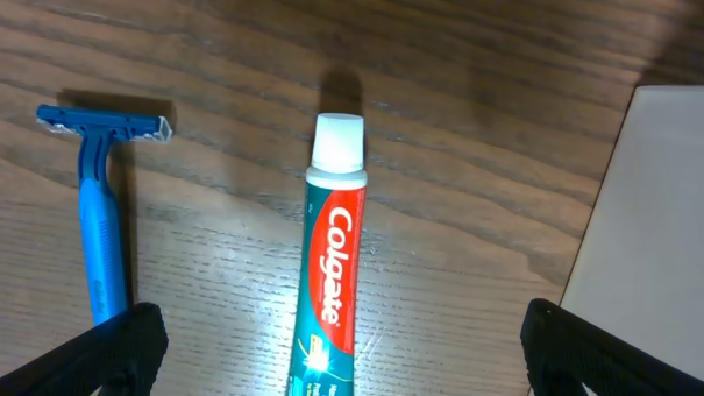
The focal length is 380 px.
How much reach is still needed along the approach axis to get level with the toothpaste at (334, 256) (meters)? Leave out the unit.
0.037
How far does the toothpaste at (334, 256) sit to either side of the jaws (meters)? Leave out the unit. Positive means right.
+0.001
